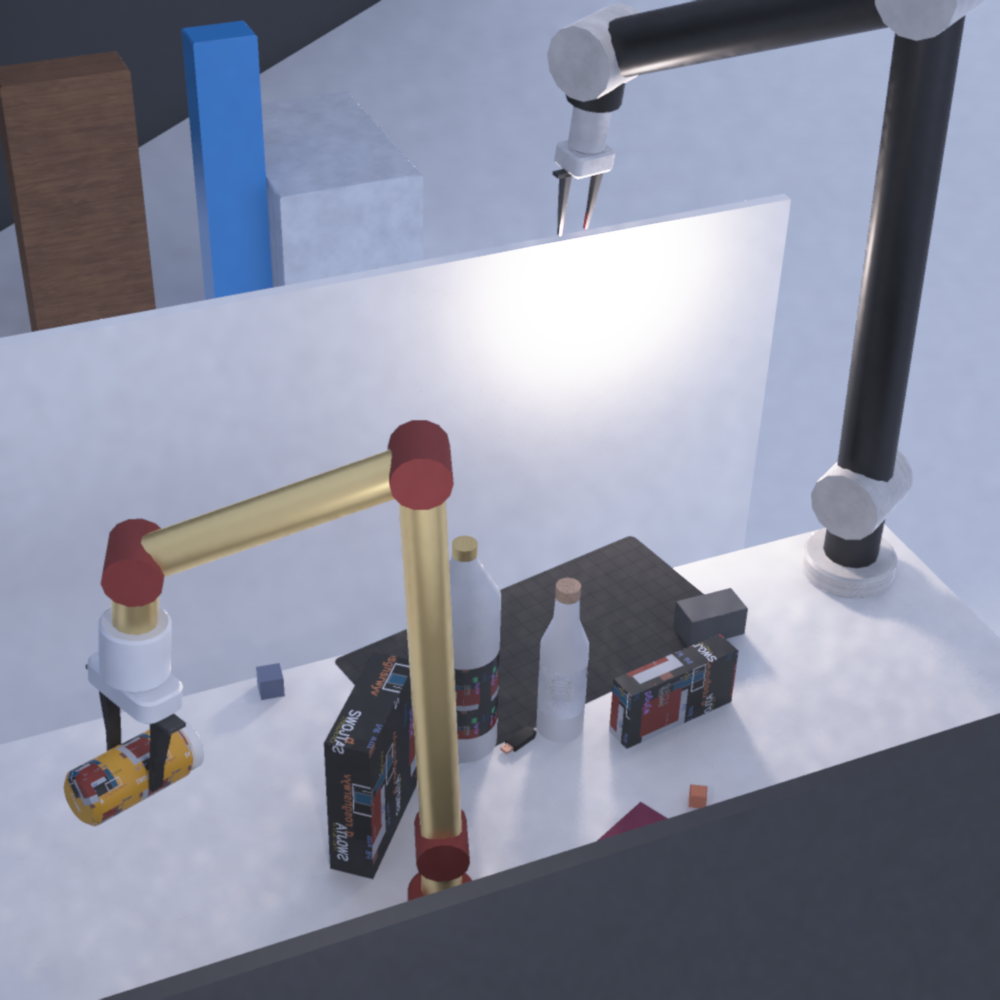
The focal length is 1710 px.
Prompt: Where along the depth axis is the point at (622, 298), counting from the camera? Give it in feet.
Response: 8.5 feet or so.

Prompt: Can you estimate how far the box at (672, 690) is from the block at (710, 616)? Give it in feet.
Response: Close to 0.6 feet.

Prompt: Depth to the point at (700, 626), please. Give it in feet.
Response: The point at (700, 626) sits about 7.5 feet away.

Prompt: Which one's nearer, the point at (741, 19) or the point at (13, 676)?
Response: The point at (741, 19) is closer.

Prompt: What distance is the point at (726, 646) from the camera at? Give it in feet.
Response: 7.2 feet or so.

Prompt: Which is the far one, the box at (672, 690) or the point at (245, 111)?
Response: The more distant is the point at (245, 111).

